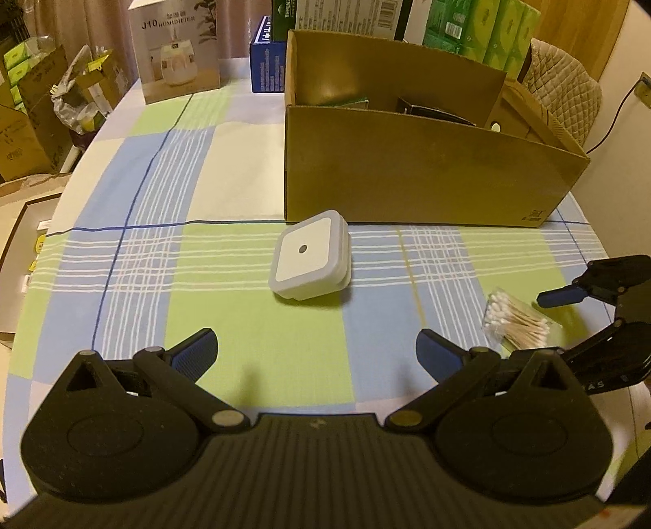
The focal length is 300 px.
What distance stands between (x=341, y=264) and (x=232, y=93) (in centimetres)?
37.9

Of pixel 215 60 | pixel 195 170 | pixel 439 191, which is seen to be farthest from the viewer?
pixel 215 60

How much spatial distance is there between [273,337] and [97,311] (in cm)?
16.5

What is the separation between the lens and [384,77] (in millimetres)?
355

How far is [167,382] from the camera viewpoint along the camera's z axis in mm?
72

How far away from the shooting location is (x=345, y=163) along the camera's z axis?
230 millimetres

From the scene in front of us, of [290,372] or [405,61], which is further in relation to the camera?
[405,61]

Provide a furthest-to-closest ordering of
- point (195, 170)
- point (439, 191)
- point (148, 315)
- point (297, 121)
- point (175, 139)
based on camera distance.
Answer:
1. point (175, 139)
2. point (195, 170)
3. point (439, 191)
4. point (148, 315)
5. point (297, 121)

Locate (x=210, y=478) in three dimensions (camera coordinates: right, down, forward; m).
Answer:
(-0.019, 0.039, 0.041)

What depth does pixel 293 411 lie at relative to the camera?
0.649 feet

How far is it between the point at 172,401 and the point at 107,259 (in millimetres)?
253

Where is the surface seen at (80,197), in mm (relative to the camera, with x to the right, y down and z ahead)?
(-293, -75, 285)

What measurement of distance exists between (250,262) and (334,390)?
0.130m

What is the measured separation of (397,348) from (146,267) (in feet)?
0.762

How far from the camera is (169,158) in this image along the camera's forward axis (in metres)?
0.330

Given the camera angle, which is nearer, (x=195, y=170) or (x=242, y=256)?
(x=242, y=256)

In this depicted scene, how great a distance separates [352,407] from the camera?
20.2 cm

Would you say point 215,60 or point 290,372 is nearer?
point 290,372

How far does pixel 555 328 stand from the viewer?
0.248 metres

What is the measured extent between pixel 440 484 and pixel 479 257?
0.970ft

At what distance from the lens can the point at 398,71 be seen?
347mm

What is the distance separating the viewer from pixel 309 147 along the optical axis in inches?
8.46

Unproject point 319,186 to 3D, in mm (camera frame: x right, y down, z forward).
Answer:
(1, -61, 252)
